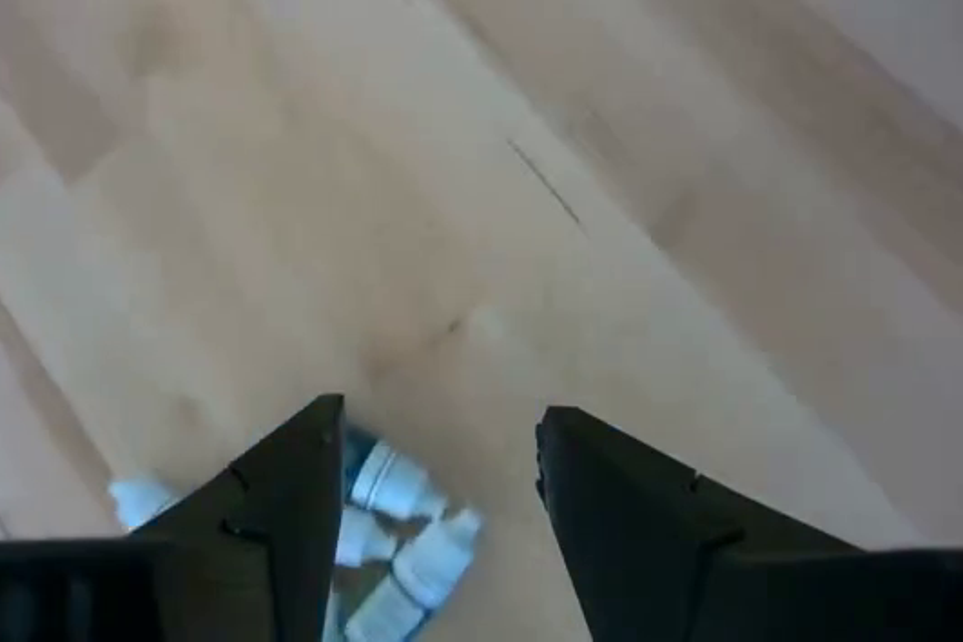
Measured along the approach axis, the fingertips are short of the loose bottles at (x=394, y=483) by 4.8 cm.
To line the gripper up with the loose bottles at (x=394, y=483), it should move 1.1 cm to the left and 4.7 cm down.
